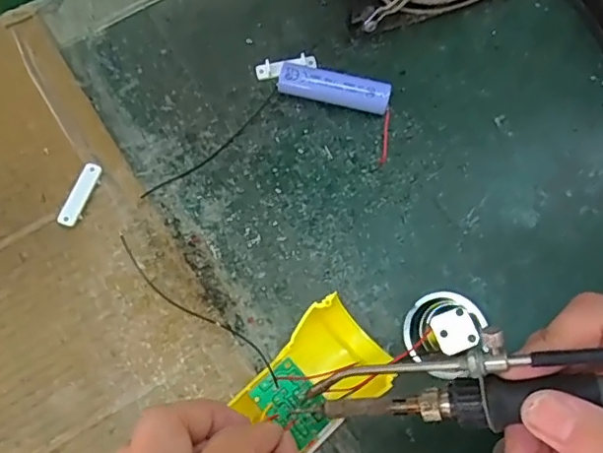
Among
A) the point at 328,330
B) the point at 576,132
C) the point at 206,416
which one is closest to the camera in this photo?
the point at 206,416

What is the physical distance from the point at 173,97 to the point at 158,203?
0.219 feet

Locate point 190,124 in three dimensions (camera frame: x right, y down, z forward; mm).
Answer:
(-64, -59, 326)

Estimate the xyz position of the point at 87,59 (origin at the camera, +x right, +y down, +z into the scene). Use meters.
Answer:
(-0.126, -0.099, 0.333)

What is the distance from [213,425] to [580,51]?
296mm

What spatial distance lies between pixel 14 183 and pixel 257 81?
147mm

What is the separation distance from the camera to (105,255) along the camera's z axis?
0.974 feet

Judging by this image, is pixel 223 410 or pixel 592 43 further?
pixel 592 43

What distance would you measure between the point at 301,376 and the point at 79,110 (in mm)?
193

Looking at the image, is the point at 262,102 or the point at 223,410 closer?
the point at 223,410

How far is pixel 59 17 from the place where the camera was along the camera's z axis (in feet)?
1.110

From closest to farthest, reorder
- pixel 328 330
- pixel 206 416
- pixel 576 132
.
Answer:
pixel 206 416
pixel 328 330
pixel 576 132

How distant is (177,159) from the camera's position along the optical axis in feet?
1.051

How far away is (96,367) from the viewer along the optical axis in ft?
0.922

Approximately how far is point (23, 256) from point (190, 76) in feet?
0.450

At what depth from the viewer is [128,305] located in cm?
29.1

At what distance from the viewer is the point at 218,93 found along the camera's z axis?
331mm

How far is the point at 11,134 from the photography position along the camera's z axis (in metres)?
0.313

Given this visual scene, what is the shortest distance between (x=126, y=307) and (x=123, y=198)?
60mm

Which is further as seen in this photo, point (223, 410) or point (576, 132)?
point (576, 132)

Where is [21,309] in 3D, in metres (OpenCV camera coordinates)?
(-0.143, 0.042, 0.288)

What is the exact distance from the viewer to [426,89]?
1.093ft

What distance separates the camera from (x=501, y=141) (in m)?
0.327
